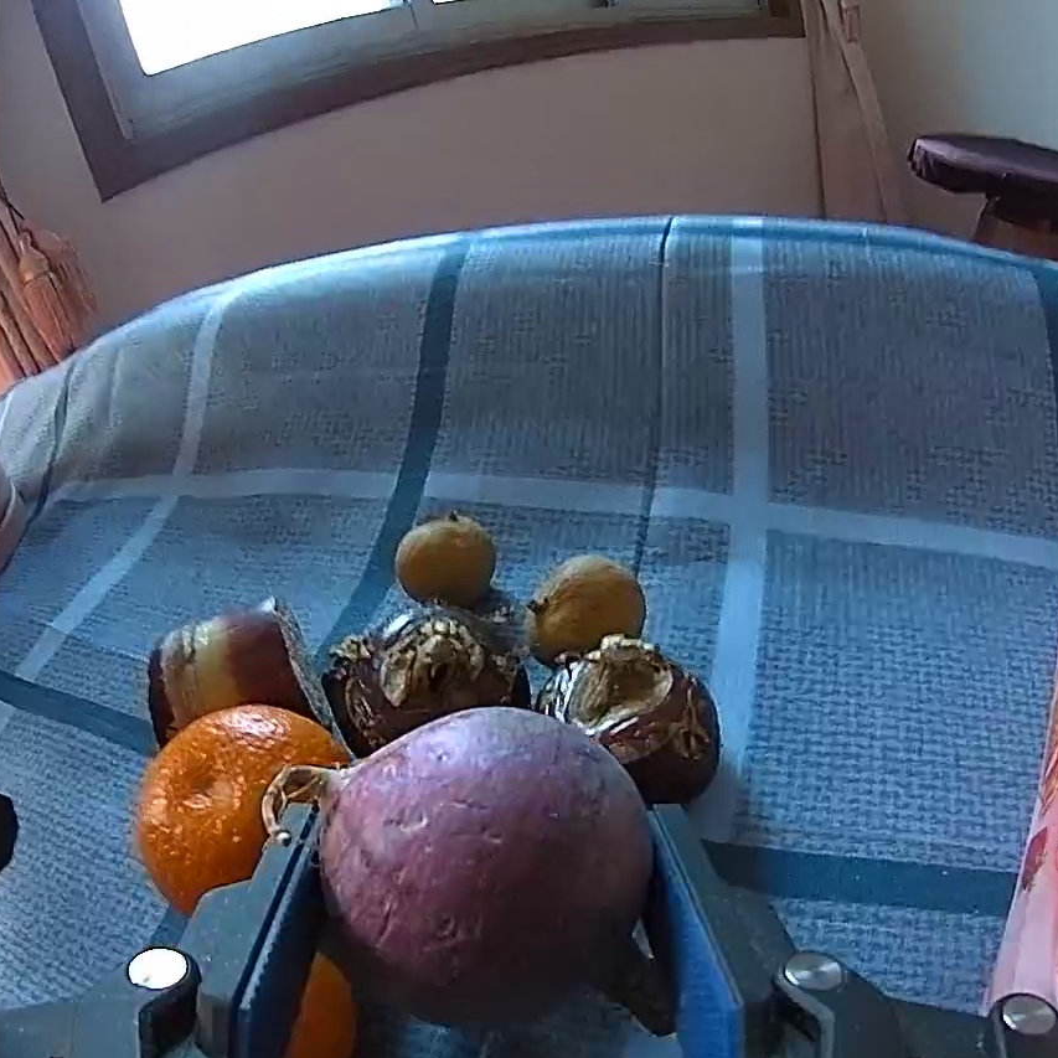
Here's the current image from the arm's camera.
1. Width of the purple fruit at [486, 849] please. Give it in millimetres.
45 mm
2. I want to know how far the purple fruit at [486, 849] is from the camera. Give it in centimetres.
9.0 cm
